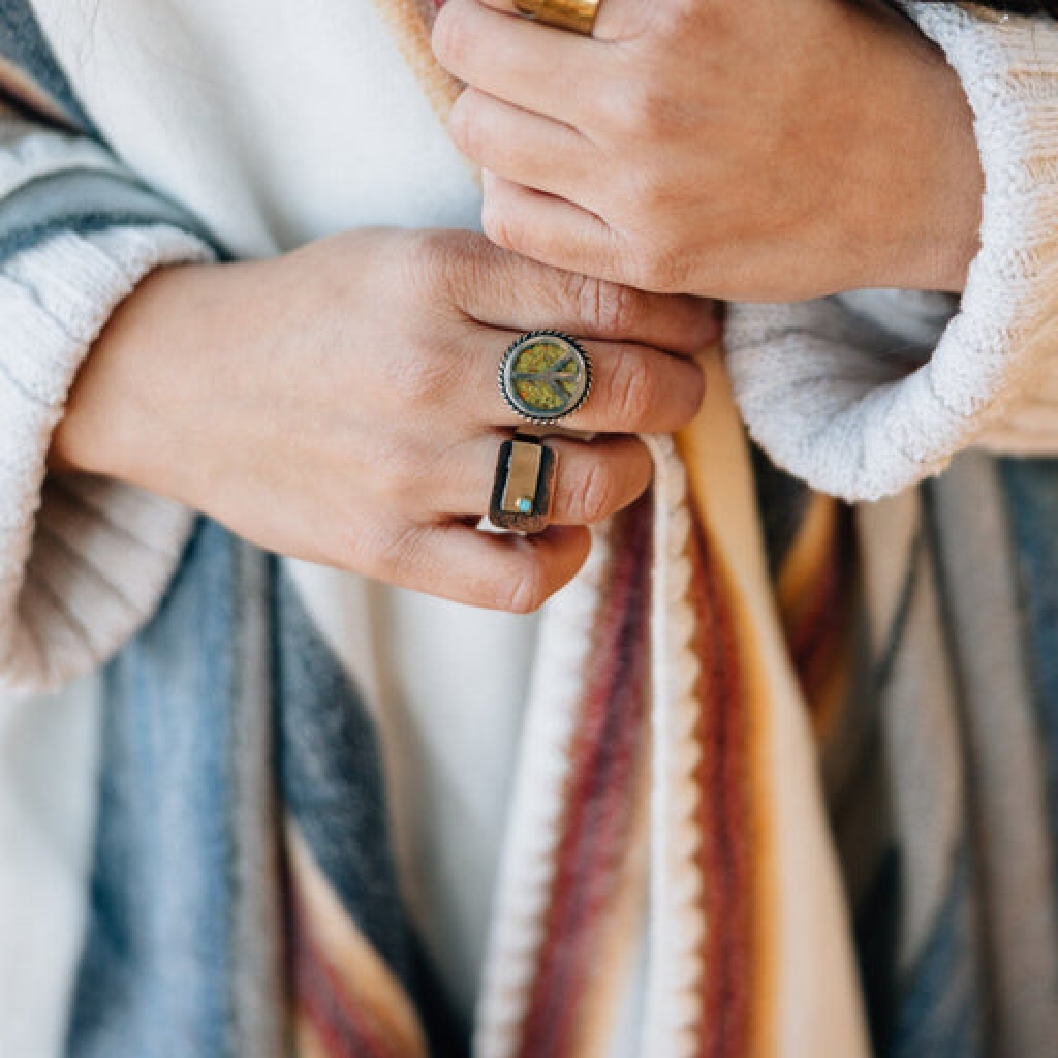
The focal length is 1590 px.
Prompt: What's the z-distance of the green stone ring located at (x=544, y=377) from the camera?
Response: 32.7 cm or so.

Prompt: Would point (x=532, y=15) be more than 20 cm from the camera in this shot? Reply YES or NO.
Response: YES.

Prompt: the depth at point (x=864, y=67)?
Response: Depth: 31.3 cm.

